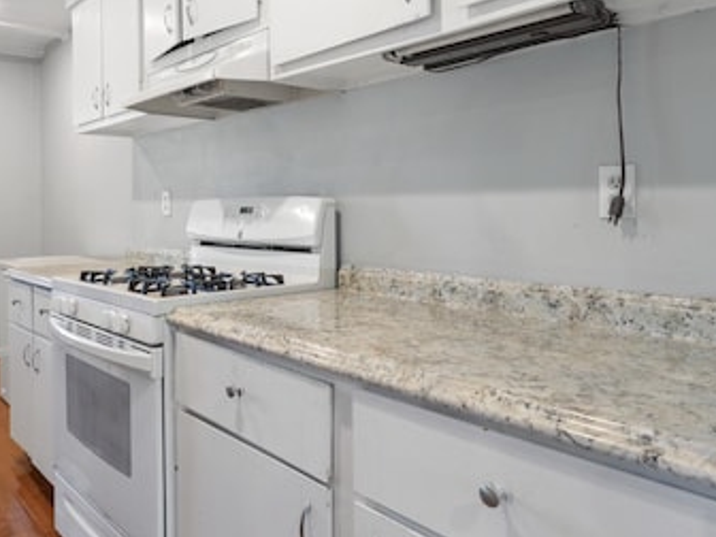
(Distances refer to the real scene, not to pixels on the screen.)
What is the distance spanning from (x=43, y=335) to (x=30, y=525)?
2.36 ft

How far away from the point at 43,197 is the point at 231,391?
12.8 feet

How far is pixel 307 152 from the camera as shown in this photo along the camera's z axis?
204 cm

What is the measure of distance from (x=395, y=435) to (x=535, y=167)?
2.57 feet

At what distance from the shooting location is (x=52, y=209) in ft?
13.9

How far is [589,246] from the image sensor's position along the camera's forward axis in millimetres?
1444

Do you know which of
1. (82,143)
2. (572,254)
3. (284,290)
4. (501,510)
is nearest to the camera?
(501,510)

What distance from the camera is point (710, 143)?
4.18ft

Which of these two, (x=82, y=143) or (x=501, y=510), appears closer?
(x=501, y=510)

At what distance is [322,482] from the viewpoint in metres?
1.21

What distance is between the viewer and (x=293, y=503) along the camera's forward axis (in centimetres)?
126

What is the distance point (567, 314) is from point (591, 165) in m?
0.34

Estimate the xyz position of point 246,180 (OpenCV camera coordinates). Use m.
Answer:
(-0.45, -0.36, 2.30)

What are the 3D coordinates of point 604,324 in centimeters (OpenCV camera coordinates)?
(52, 11, 142)

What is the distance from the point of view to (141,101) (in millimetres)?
1948

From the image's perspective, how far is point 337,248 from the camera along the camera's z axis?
1.97 metres

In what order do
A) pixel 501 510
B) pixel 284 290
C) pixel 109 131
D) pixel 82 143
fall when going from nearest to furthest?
pixel 501 510, pixel 284 290, pixel 109 131, pixel 82 143

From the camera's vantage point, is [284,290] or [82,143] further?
[82,143]

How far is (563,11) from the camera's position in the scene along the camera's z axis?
119cm

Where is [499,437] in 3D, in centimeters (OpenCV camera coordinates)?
(19, 24, 93)

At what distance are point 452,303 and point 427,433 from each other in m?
0.67

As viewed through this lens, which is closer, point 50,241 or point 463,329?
point 463,329

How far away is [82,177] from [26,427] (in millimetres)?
1817
